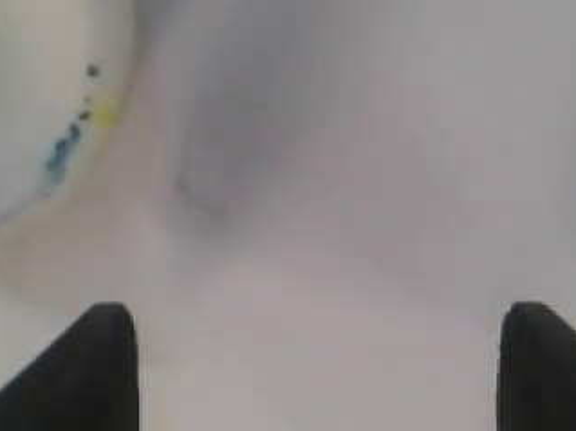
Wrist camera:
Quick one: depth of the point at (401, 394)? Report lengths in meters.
Approximately 0.145 m.
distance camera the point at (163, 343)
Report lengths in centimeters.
Depth: 14.1 cm.
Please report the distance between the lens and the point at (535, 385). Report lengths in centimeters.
Close to 10.7 cm.
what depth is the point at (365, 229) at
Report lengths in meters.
0.135 m, roughly.
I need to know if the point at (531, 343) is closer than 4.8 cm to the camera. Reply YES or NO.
NO.
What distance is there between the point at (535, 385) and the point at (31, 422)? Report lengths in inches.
Somewhere around 2.2 in.
